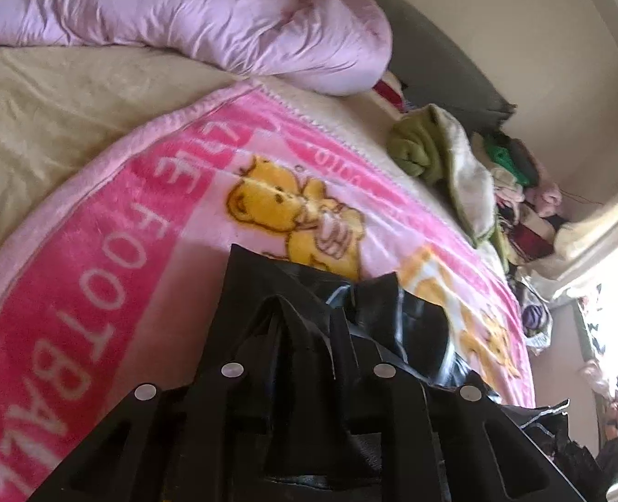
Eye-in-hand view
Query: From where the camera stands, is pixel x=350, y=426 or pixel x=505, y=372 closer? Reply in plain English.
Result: Measured from the camera, the closer of pixel x=350, y=426 and pixel x=505, y=372 is pixel x=350, y=426.
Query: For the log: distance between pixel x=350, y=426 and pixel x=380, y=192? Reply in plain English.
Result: Taking depth into account, pixel x=350, y=426 and pixel x=380, y=192 are 52.4 cm apart.
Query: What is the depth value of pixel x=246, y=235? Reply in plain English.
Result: The camera sees pixel x=246, y=235 at a depth of 29.7 cm.
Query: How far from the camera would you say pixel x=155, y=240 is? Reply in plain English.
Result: Pixel x=155, y=240 is at a depth of 22.6 cm.
